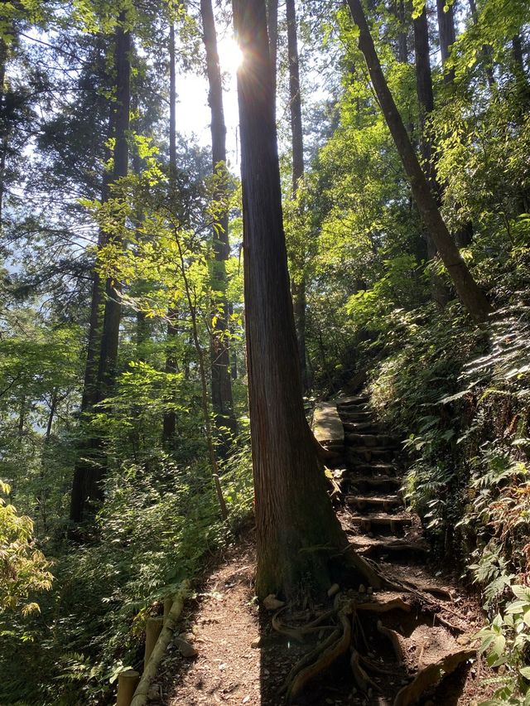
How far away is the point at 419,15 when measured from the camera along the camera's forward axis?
24.8ft

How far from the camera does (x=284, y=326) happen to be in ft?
12.3

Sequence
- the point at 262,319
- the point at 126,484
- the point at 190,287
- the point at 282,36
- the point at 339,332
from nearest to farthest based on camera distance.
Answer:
the point at 262,319
the point at 190,287
the point at 126,484
the point at 339,332
the point at 282,36

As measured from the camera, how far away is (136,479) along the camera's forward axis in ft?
25.8

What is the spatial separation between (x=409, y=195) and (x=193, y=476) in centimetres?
968

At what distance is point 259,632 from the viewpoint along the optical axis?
3211 mm

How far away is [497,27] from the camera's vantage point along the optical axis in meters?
6.46

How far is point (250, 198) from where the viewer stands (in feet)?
12.8

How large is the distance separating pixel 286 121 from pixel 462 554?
15218 mm

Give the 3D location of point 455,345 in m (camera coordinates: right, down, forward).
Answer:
(2.42, -0.10, 5.15)

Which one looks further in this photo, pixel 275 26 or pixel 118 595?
pixel 275 26

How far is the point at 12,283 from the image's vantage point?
13914 mm

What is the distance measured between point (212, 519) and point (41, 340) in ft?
41.1

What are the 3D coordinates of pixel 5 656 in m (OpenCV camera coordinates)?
(-2.81, 3.28, 4.37)

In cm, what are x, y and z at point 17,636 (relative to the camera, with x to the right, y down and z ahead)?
(-277, 318, 453)

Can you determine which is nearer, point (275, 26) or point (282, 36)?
point (275, 26)

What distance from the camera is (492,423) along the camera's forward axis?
10.9ft

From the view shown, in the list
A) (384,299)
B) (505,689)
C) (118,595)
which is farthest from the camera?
(384,299)

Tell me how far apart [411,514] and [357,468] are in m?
1.23

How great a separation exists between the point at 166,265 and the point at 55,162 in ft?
35.3

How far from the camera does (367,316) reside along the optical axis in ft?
29.5

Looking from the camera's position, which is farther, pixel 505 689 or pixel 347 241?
pixel 347 241

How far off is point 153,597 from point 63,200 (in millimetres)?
13489
